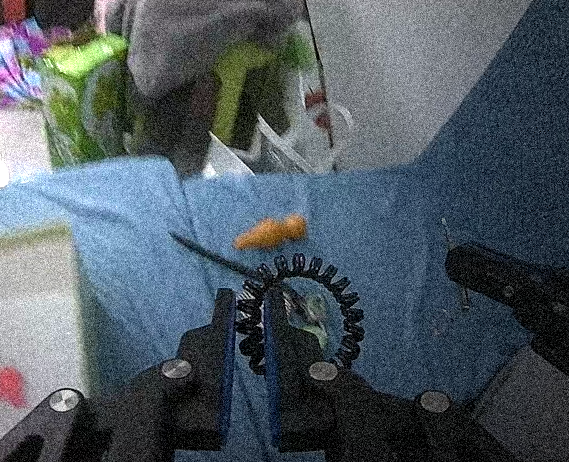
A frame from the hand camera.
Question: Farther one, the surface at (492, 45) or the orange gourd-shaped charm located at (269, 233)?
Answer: the surface at (492, 45)

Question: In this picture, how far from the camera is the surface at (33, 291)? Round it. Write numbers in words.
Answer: twenty-six centimetres

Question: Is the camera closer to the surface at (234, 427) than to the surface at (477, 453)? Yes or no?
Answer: no

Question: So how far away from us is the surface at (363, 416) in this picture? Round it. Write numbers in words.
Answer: seven centimetres

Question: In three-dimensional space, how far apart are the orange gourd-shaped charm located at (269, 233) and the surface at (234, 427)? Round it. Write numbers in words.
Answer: nineteen centimetres

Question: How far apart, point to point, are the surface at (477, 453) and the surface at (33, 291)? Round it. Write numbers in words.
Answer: thirty-three centimetres

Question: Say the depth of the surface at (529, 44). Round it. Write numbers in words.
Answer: thirty-five centimetres

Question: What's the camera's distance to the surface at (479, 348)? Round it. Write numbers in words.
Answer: thirty-eight centimetres

